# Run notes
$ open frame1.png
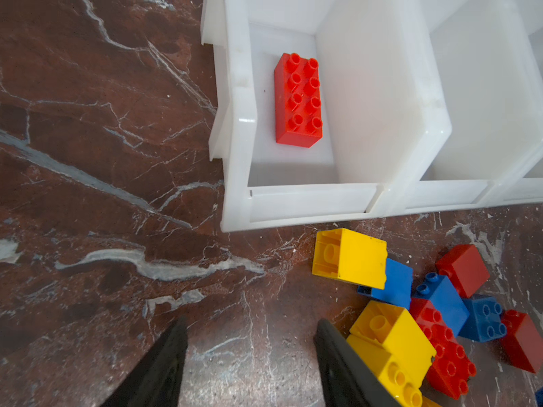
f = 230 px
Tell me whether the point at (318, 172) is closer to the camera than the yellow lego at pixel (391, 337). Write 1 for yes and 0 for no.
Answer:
0
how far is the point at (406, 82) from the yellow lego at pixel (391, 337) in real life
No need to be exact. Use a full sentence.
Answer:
Going straight from the yellow lego at pixel (391, 337) to the point at (406, 82) covers 15 cm.
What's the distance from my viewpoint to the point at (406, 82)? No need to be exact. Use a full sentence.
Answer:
The point at (406, 82) is at a depth of 15 cm.
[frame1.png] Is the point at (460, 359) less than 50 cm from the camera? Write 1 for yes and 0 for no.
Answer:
1
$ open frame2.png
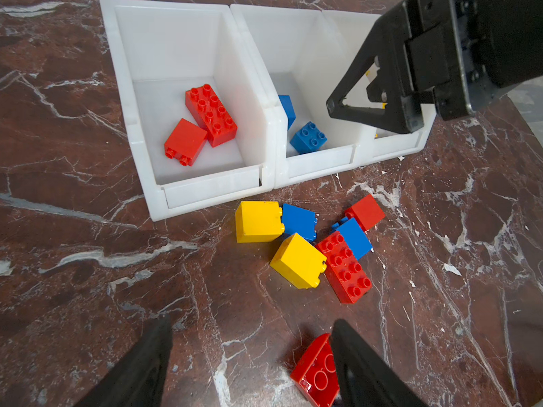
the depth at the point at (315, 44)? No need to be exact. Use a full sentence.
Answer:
The camera sees the point at (315, 44) at a depth of 30 cm.
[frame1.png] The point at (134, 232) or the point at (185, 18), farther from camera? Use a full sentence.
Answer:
When the point at (134, 232) and the point at (185, 18) are compared by camera distance, the farther is the point at (185, 18).
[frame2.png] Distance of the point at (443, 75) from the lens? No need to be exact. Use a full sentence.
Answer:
The point at (443, 75) sits 14 cm from the camera.
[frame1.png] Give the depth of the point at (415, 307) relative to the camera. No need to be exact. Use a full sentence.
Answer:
The camera sees the point at (415, 307) at a depth of 20 cm.
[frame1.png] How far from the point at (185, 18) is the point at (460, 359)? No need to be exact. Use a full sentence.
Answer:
The real-world distance between the point at (460, 359) and the point at (185, 18) is approximately 34 cm.
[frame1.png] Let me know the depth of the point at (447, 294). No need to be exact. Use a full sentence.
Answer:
The range from the camera to the point at (447, 294) is 21 cm.
